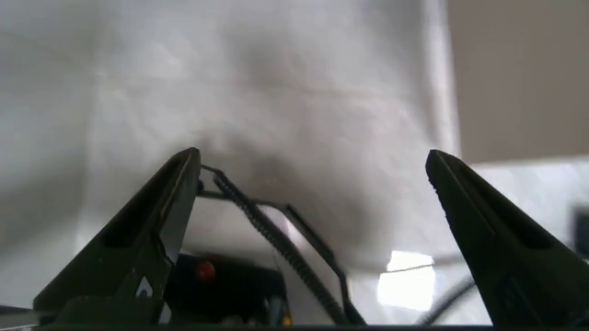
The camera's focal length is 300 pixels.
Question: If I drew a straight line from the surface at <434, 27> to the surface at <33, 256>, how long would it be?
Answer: Approximately 1062 millimeters.

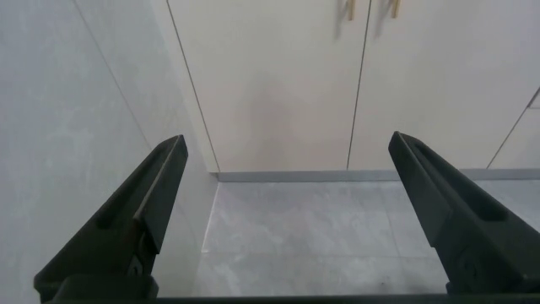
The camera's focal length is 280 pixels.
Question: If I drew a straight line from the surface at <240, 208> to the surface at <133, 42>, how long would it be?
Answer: Approximately 586 millimeters.

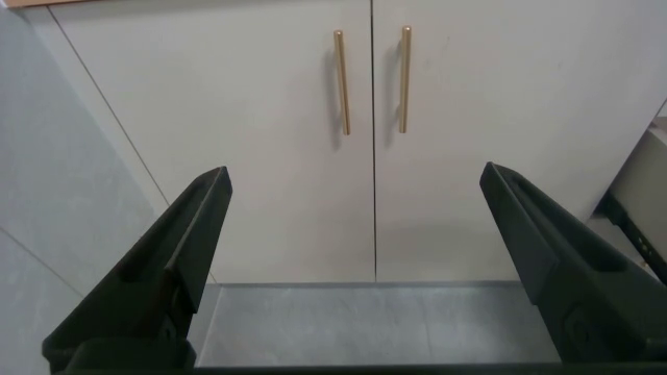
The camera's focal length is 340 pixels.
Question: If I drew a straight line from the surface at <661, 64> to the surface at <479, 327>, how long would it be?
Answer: Approximately 636 millimeters.

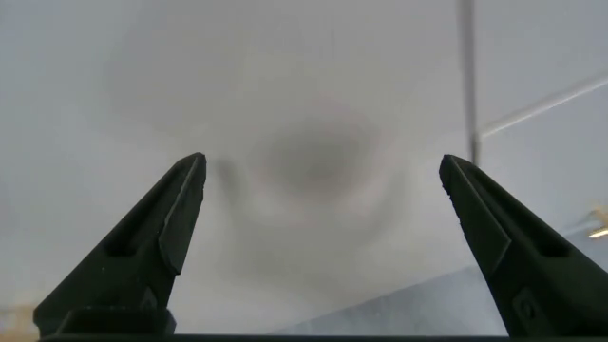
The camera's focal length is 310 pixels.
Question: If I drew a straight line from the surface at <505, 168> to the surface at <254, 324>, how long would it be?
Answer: Approximately 386 millimeters.

